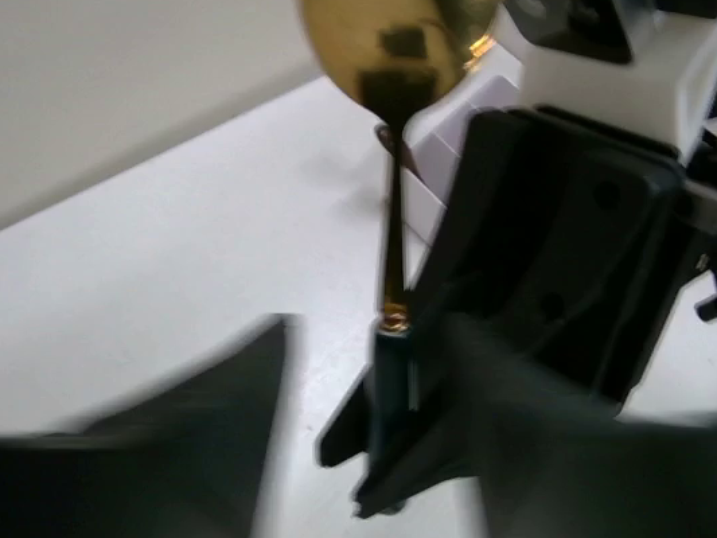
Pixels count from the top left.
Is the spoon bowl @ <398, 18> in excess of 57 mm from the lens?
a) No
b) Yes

b) Yes

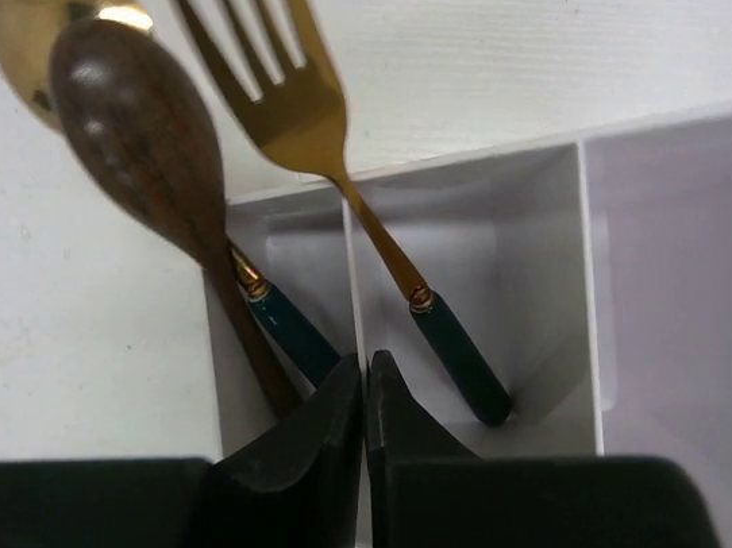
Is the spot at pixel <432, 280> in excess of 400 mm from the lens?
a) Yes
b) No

b) No

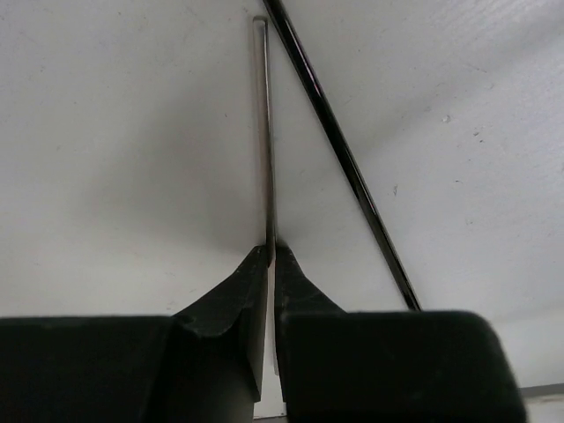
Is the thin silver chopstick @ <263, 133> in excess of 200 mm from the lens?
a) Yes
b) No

b) No

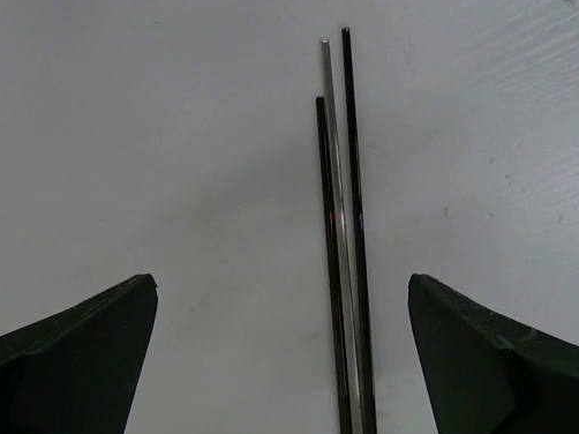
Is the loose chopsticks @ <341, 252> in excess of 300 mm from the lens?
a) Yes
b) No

b) No

